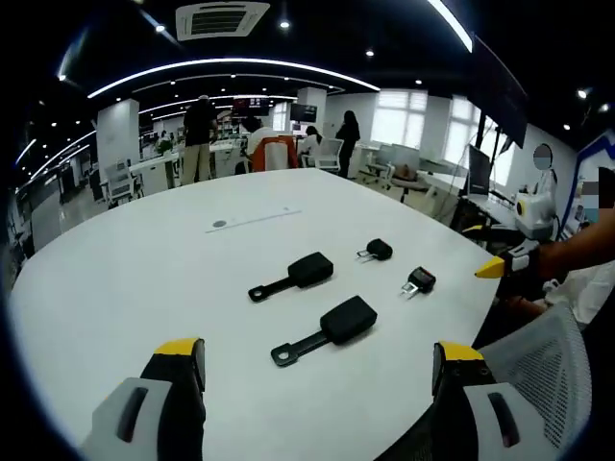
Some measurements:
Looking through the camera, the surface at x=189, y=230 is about 48 cm away.
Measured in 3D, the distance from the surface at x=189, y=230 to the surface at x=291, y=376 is 46 cm.
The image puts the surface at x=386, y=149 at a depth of 365 cm.
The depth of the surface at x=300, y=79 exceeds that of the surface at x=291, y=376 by 420 cm.
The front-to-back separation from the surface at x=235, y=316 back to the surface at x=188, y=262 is 9 cm.
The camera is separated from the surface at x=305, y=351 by 24 cm.
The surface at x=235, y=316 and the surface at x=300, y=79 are 645 cm apart.
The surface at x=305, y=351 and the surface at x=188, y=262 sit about 30 cm from each other.
